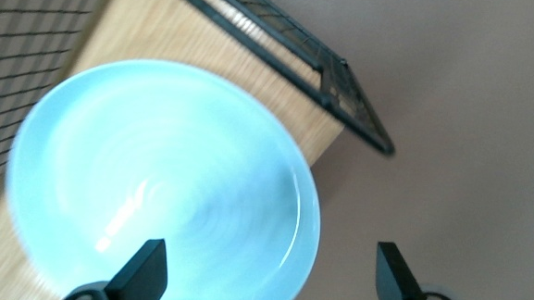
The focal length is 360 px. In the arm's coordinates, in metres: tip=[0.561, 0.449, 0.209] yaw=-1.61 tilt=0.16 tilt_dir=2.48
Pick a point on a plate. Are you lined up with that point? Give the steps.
Plate: pixel (177, 193)
Spot straight below the gripper: (287, 202)
Offset right in the image ≈ -0.067 m
Offset up in the image ≈ 0.002 m
Image right, in the arm's axes = (cos(yaw), sin(yaw)) = (cos(-1.61), sin(-1.61)) = (-0.039, -0.999)
Image up, in the arm's axes = (-sin(yaw), cos(yaw)) = (0.999, -0.039)
Move = offset right × image right + offset up × image up = -0.067 × (-0.039, -0.999) + 0.002 × (0.999, -0.039) = (0.005, 0.067) m
New position = tip + move = (0.561, 0.449) + (0.005, 0.067) = (0.566, 0.516) m
Distance to move = √(0.005² + 0.067²) = 0.067 m
Lined up (within 0.02 m)? 0.067 ≥ 0.02, so no
